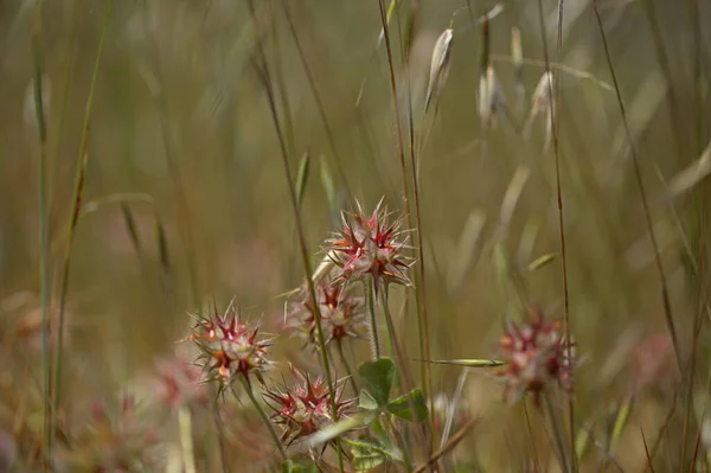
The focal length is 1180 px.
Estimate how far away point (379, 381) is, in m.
0.300
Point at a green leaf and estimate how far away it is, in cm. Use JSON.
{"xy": [469, 363], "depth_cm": 29.3}
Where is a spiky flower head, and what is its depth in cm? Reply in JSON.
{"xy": [535, 357], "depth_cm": 30.8}
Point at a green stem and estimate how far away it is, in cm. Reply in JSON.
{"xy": [264, 417], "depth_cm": 29.1}
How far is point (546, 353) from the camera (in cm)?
30.7
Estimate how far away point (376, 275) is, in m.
0.288
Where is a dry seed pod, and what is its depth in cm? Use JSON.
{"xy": [439, 66], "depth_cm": 31.9}
